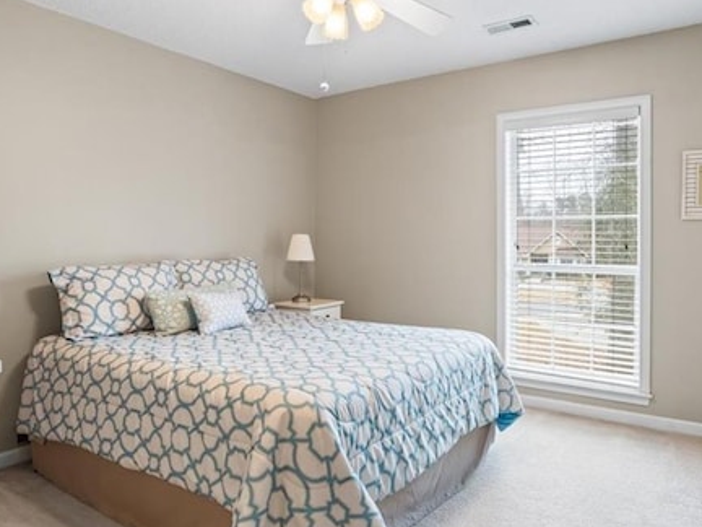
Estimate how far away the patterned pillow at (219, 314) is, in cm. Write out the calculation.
Endpoints: (194, 317), (245, 305)
True size ≈ 30.6 cm
Size in pixels = sqrt((245 - 194)^2 + (317 - 305)^2) = 52 px
Focal length ≈ 520 px
Depth = focal length * true size / size in pixels = 520 * 30.6 / 52 = 306.0 cm
